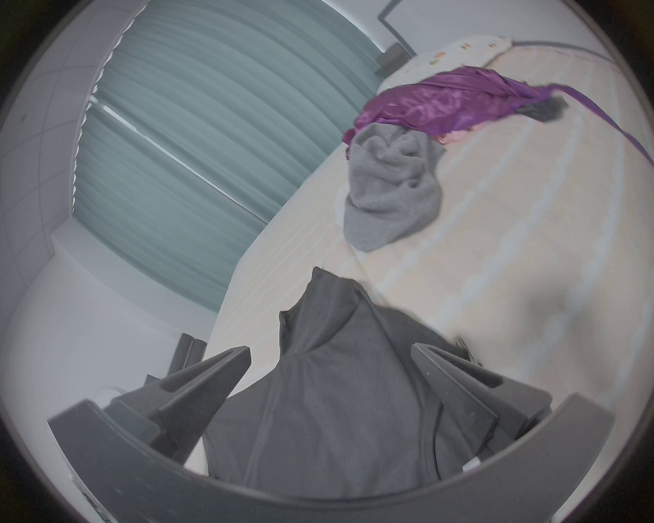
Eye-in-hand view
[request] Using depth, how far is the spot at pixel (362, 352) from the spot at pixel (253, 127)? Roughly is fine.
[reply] ~1575mm
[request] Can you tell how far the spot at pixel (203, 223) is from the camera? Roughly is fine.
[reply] ~1528mm
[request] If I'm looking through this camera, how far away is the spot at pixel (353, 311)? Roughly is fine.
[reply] ~208mm
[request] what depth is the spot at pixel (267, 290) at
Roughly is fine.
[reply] ~504mm
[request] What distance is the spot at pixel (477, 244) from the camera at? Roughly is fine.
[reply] ~145mm
